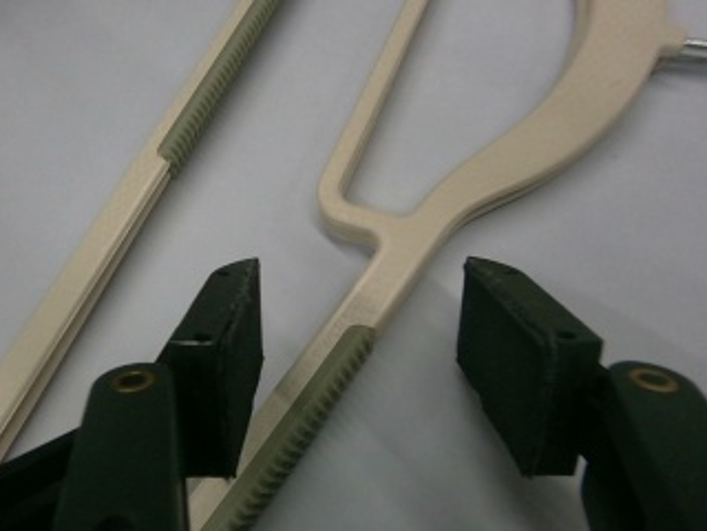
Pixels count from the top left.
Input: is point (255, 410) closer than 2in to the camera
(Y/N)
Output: N
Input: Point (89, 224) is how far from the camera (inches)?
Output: About 5.6in
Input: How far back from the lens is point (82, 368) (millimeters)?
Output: About 122mm
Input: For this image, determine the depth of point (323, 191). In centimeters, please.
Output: About 13.2cm
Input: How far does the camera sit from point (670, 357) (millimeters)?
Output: About 107mm
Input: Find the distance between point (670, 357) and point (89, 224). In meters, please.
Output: About 0.157m
